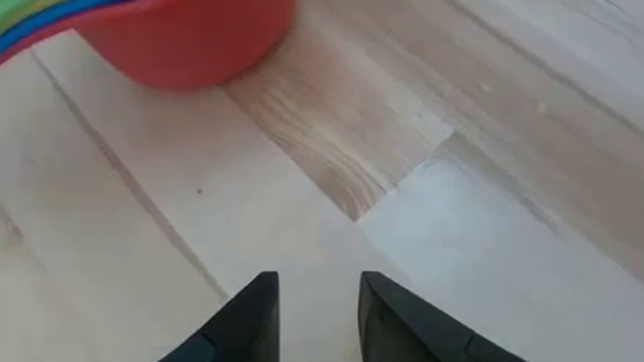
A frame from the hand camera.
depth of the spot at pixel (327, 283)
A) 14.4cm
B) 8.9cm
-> A
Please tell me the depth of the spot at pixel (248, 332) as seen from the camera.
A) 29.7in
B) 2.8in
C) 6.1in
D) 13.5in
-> B
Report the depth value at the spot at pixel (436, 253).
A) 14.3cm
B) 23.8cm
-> A
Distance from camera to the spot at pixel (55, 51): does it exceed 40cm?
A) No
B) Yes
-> A
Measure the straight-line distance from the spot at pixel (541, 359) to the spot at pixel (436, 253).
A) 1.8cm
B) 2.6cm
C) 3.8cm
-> C
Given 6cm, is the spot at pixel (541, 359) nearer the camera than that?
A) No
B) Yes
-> A
